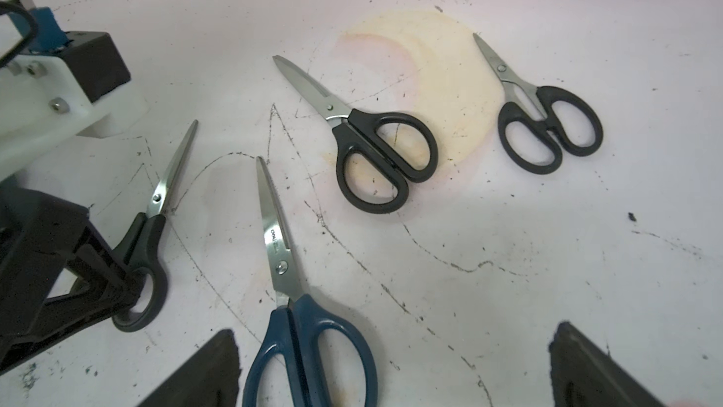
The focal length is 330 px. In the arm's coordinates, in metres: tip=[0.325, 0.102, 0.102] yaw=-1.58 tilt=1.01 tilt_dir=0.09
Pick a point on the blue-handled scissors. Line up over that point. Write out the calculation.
Blue-handled scissors: at (302, 320)
Spot straight below the gripper: (419, 355)
Error right in the picture ≈ -0.062 m
Error up in the picture ≈ 0.015 m
Picture right, in the arm's axes = (cos(yaw), sin(yaw)) = (cos(-1.58), sin(-1.58)) = (-0.009, -1.000)
Picture up, in the arm's axes = (-sin(yaw), cos(yaw)) = (1.000, -0.009)
Move = error right × picture right + error up × picture up = -0.062 × (-0.009, -1.000) + 0.015 × (1.000, -0.009) = (0.016, 0.062) m
Target = tip + move = (0.325, 0.102) + (0.016, 0.062) = (0.341, 0.164) m
Distance to move = √(0.016² + 0.062²) = 0.064 m
Lined up to begin with (within 0.02 m)? 0.064 ≥ 0.02, so no
